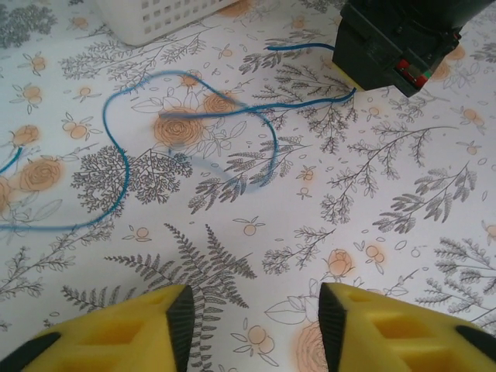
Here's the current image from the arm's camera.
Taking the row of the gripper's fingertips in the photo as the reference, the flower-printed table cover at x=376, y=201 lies above it.
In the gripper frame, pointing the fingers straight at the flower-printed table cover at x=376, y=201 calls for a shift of 93 mm right and 39 mm down.
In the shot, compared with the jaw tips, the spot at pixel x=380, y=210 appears higher.
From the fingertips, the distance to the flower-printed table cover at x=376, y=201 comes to 167 mm.
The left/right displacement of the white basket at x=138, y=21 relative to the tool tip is 96 mm left.
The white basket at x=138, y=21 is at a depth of 248 mm.
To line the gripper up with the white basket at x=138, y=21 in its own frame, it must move 87 mm up.
